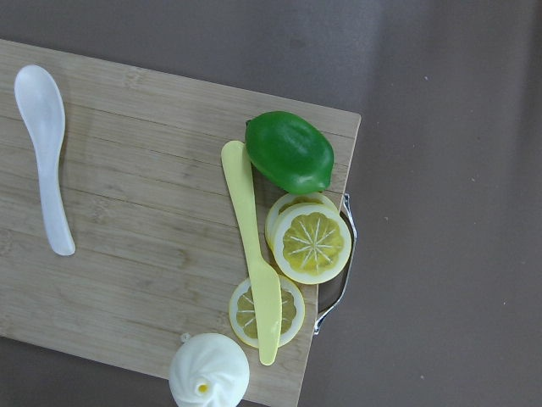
How far does the spot at pixel column 412, row 361 lie from the point of view of this shot (inches)?

Along the camera's viewing axis, the spot at pixel column 412, row 361 is 12.4 in out.

Distance from the spot at pixel column 113, row 302 to the spot at pixel column 412, row 361 (inches)?

The direct distance between the spot at pixel column 412, row 361 and the spot at pixel column 113, row 302 works out to 9.6 in.

Is the spot at pixel column 361, row 183 less than 6 in from the camera? Answer yes or no.

no

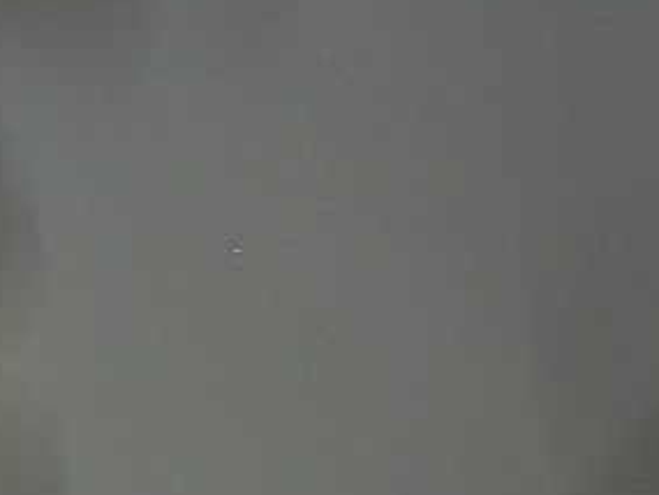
How far does the spot at pixel column 126, row 179 lie from the point of view of this shot (inches)?

Along the camera's viewing axis, the spot at pixel column 126, row 179 is 16.8 in out.

Distance from the spot at pixel column 135, row 216 to the spot at pixel column 394, row 211 (inches)?

The direct distance between the spot at pixel column 394, row 211 and the spot at pixel column 135, row 216 works out to 3.9 in.

Is the spot at pixel column 283, row 461 less than 30 in from the camera? Answer yes or no.

yes

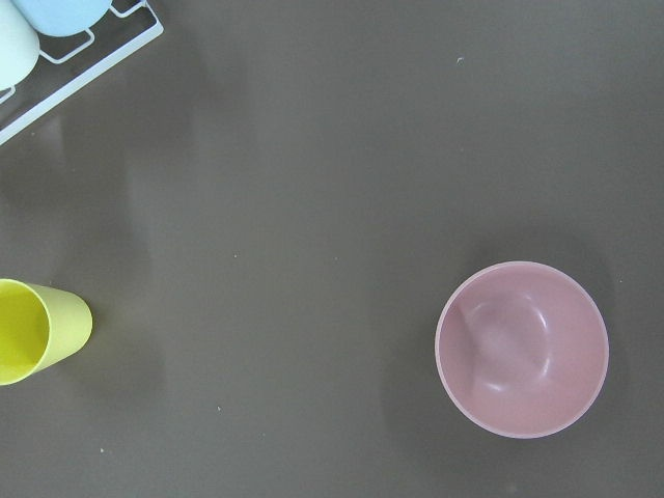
How far does the spot at pixel column 332, row 224 lie from the point of view of this shot (inches)?

Along the camera's viewing axis, the spot at pixel column 332, row 224 is 16.9 in out.

Distance from the spot at pixel column 468, row 116 to the spot at pixel column 243, row 394 (inches)?

The direct distance between the spot at pixel column 243, row 394 and the spot at pixel column 468, row 116 works out to 12.5 in.

Is the spot at pixel column 386, row 446 less than 32 in from the camera? Answer yes or no.

yes

